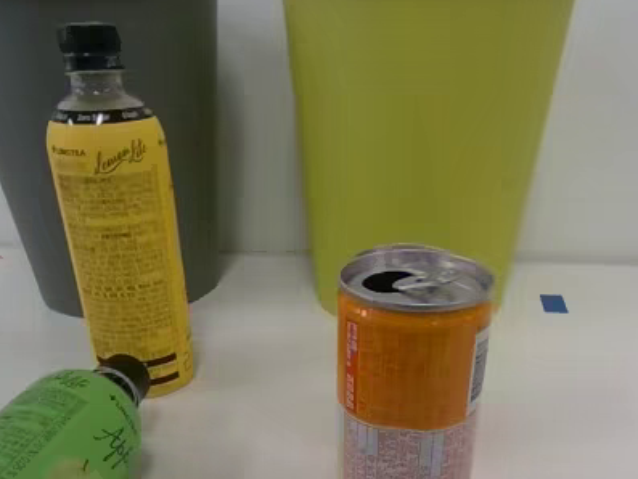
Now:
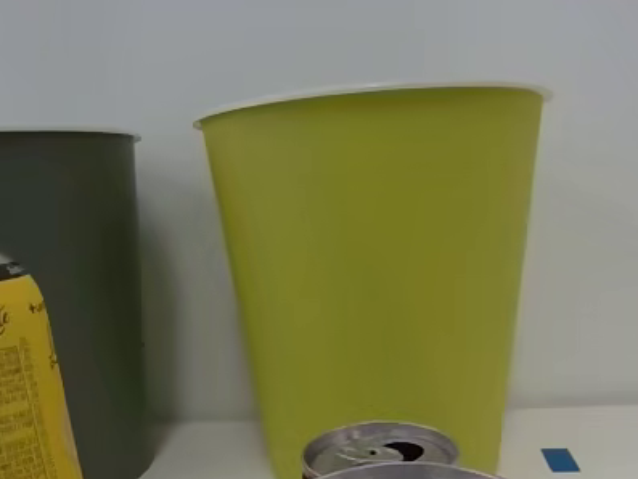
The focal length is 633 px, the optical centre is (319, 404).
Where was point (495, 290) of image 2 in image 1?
[514, 152]
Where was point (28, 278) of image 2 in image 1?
[155, 119]
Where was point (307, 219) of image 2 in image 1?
[366, 81]
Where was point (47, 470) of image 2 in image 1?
[165, 266]
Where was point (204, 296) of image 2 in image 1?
[267, 141]
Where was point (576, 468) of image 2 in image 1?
[565, 310]
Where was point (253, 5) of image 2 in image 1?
out of view
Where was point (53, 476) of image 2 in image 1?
[169, 271]
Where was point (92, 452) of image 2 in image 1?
hidden
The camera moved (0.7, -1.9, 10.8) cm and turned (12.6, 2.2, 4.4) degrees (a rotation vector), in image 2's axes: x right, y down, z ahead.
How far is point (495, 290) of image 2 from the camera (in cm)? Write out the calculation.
In image 1: (514, 152)
Lens distortion: small
With the camera's turn undone = (514, 152) rotated by (-12.6, -2.2, -4.4) degrees = (463, 292)
Parallax in x = 463 − 495 = -32 px
Pixels from centre = 463 − 319 = 144 px
Depth = (focal length × move right − pixels from centre × move ahead) ÷ parallax = (633 × 0.7 − 144 × 10.8) ÷ (-32) = (443.1 − 1555.2) ÷ (-32) = -1112.1 ÷ (-32) = 34.8 cm
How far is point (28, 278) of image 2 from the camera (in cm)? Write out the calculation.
In image 1: (155, 119)
Lens distortion: small
With the camera's turn undone = (155, 119) rotated by (-12.6, -2.2, -4.4) degrees = (126, 285)
Parallax in x = 126 − 28 = 98 px
Pixels from centre = 126 − 319 = -193 px
Depth = (focal length × move right − pixels from centre × move ahead) ÷ parallax = (633 × 0.7 − (-193) × 10.8) ÷ 98 = (443.1 − (-2084.4)) ÷ 98 = 2527.5 ÷ 98 = 25.8 cm
